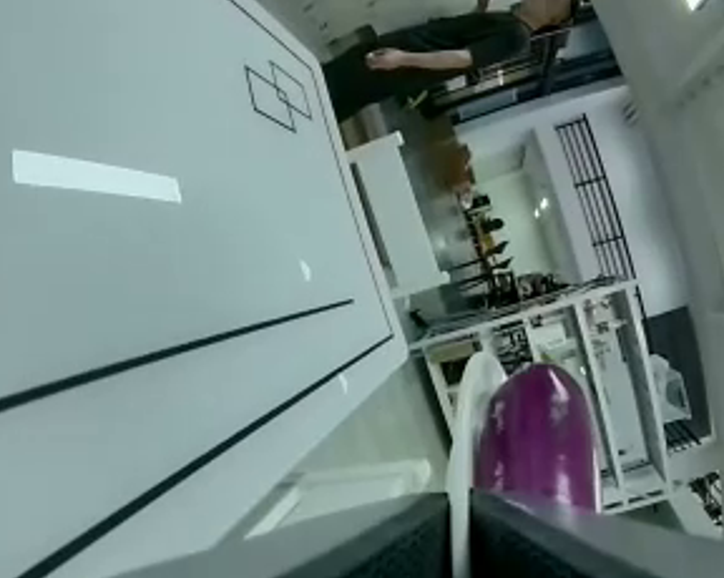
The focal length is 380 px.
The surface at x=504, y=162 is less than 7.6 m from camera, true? yes
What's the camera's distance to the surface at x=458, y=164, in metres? About 5.471 m from the camera.
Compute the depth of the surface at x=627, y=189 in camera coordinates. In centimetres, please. I'd say 448.8 cm.
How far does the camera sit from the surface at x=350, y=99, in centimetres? It's roughly 167.4 cm from the lens.
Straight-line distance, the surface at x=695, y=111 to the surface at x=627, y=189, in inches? 104.0 in
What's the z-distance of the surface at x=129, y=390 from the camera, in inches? The depth is 8.4 in.
